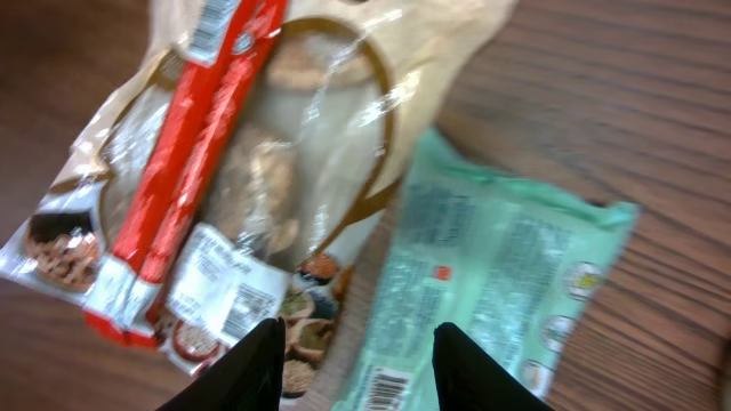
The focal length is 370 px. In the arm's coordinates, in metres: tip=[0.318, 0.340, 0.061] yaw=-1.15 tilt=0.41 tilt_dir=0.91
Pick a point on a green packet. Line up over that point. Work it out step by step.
Green packet: at (506, 247)
Spot straight below the gripper: (387, 287)
Offset right in the picture ≈ 0.041 m
Offset up in the picture ≈ 0.018 m
Picture right, in the arm's axes = (cos(yaw), sin(yaw)) = (cos(-1.15), sin(-1.15)) = (0.408, -0.913)
Picture up, in the arm's axes = (-sin(yaw), cos(yaw)) = (0.913, 0.408)
Move = offset right · picture right + offset up · picture up = 0.041 · (0.408, -0.913) + 0.018 · (0.913, 0.408) = (0.033, -0.030) m
Goal = tip + move = (0.318, 0.340) + (0.033, -0.030) = (0.351, 0.310) m
Length of the move = √(0.033² + (-0.030)²) = 0.045 m
Lined up already (within 0.02 m)? 0.045 ≥ 0.02, so no
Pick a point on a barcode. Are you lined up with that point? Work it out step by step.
Barcode: at (209, 35)
Spot straight below the gripper: (387, 287)
Offset right in the picture ≈ -0.065 m
Offset up in the picture ≈ 0.094 m
Picture right, in the arm's axes = (cos(yaw), sin(yaw)) = (cos(-1.15), sin(-1.15)) = (0.408, -0.913)
Picture up, in the arm's axes = (-sin(yaw), cos(yaw)) = (0.913, 0.408)
Move = offset right · picture right + offset up · picture up = -0.065 · (0.408, -0.913) + 0.094 · (0.913, 0.408) = (0.059, 0.098) m
Goal = tip + move = (0.318, 0.340) + (0.059, 0.098) = (0.377, 0.438) m
Length of the move = √(0.059² + 0.098²) = 0.114 m
Lined up (within 0.02 m)? 0.114 ≥ 0.02, so no
